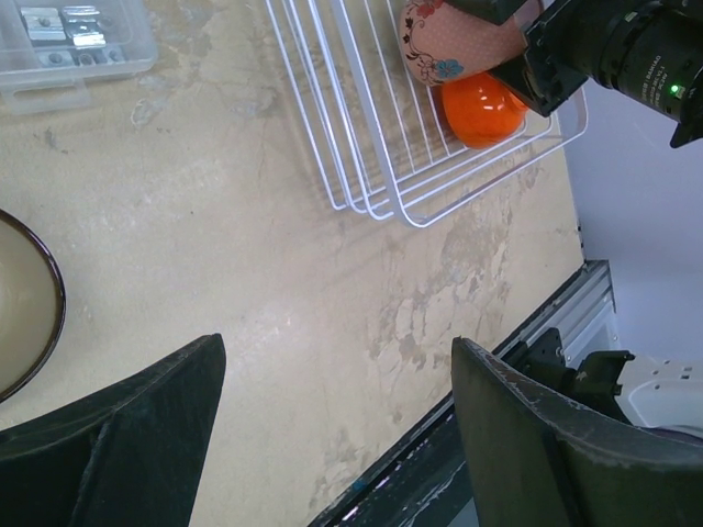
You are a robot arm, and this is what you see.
[request] What's the length of the vector from the surface at column 55, row 371 to the surface at column 353, row 501 in cm?
[reply] 29.6 cm
[request] please estimate depth for the surface at column 330, row 33
[cm]
[reply] 43.2 cm
[request] is the surface at column 353, row 501 closer than 61 cm to the camera
Reply YES or NO.
[reply] YES
[request] Estimate the distance that separates the surface at column 55, row 76 and the surface at column 481, row 265. [cm]
[reply] 46.6 cm
[request] In this picture, how far from the camera is the surface at column 55, row 371 in cm?
[reply] 30.3 cm
